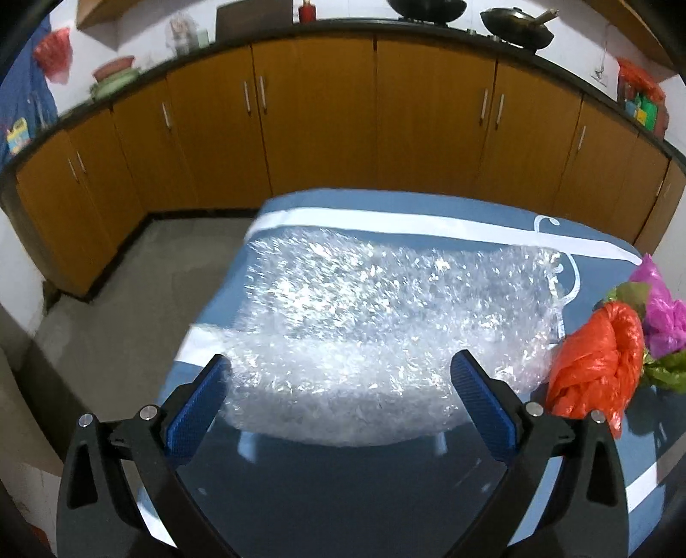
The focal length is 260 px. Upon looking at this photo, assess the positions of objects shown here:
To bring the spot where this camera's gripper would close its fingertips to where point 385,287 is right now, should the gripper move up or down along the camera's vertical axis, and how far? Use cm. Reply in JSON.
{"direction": "up", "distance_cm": 2.9}

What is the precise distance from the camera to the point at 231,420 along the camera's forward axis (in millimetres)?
115

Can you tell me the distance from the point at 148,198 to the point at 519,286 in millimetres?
1473

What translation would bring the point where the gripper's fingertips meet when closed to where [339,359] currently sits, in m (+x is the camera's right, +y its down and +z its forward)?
(-0.001, 0.010, 0.011)

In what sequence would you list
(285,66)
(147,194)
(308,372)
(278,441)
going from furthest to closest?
(147,194) → (285,66) → (308,372) → (278,441)

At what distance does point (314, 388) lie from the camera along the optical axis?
0.13m

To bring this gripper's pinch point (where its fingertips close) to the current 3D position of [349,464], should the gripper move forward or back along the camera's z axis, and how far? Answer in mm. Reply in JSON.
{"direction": "back", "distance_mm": 28}

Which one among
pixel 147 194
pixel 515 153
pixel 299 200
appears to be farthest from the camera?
pixel 147 194

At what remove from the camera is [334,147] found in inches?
31.93

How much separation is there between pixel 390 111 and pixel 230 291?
0.78m

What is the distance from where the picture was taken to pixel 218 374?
0.311 feet

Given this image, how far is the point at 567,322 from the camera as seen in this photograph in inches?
5.85

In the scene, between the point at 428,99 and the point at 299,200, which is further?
the point at 428,99

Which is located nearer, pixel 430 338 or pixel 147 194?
pixel 430 338

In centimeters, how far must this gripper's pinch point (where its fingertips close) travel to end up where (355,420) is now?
3.8

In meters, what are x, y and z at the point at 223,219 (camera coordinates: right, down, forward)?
(-0.577, -0.289, 1.166)

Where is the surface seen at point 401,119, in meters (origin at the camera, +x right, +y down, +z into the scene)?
(0.187, -0.502, 0.710)

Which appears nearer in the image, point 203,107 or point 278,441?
point 278,441

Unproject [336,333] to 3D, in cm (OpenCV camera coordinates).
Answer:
(-0.4, 3.2, 15.2)

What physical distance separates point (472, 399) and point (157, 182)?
4.455 feet

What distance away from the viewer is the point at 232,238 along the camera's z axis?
1066 mm

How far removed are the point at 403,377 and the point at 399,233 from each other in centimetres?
12.4

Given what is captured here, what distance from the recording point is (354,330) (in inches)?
6.00

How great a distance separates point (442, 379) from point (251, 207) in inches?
42.10

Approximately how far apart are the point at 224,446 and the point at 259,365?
50 millimetres

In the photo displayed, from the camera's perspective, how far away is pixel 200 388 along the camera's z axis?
79mm

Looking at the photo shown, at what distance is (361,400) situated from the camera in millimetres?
125
